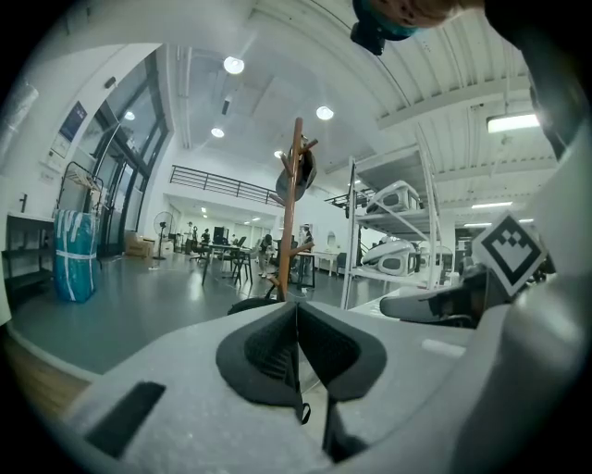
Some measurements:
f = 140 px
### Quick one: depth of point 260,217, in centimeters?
around 665.9 cm

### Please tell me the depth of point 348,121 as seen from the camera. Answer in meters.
around 1.342 m

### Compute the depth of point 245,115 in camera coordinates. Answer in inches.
around 151.6 in

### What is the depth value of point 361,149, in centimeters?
around 509.6 cm

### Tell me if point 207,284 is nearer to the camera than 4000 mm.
yep

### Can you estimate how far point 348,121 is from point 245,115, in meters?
around 4.461 m

